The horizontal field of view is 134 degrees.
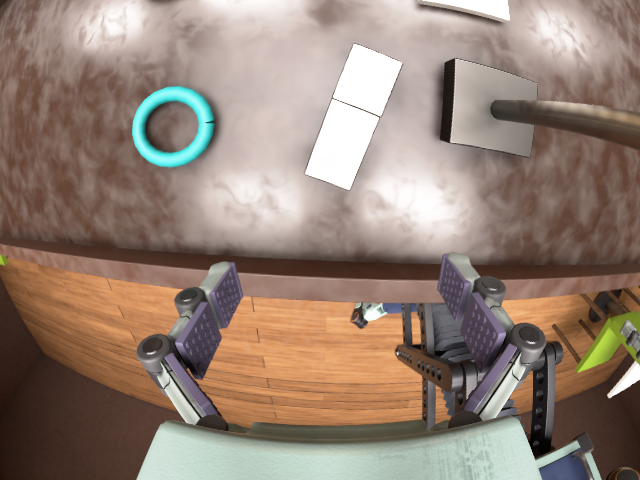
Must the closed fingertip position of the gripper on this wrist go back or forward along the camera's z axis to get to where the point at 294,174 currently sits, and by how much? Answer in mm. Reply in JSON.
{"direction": "forward", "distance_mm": 156}

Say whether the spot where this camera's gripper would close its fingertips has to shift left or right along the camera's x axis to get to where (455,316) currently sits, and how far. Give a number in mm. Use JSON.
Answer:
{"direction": "right", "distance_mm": 53}

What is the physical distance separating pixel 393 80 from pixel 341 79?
0.05 m

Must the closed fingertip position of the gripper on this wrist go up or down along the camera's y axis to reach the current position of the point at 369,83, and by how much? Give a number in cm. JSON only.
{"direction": "up", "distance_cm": 16.1}

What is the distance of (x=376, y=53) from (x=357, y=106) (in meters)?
0.06

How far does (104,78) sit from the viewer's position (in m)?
0.24

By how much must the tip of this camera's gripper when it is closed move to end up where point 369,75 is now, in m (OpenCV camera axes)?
(0.035, -0.168, 0.076)

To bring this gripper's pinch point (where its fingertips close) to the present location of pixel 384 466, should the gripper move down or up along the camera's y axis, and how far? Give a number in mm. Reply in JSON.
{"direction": "down", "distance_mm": 20}

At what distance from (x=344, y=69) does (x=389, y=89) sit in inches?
1.77

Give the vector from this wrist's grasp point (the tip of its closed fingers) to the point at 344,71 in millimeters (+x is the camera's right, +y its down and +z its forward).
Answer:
(12, -171, 76)

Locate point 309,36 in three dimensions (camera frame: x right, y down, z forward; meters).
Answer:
(-0.011, -0.210, 0.227)

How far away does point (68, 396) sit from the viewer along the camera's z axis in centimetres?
194.3

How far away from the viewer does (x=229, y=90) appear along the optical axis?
0.837 feet

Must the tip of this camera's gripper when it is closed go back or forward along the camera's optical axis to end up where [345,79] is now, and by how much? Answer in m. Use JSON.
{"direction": "forward", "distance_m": 0.079}

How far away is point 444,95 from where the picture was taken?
0.24 m

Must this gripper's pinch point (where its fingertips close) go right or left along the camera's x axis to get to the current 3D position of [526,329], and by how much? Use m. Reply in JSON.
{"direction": "right", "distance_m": 0.062}

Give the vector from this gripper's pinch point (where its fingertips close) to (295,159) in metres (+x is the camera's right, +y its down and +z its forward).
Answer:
(-0.036, -0.106, 0.149)

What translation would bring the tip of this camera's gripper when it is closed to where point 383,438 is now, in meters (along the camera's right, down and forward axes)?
(0.002, 0.019, -0.097)

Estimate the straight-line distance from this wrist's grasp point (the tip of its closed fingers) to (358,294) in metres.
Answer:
0.18

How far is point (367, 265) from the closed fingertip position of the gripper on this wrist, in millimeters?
197
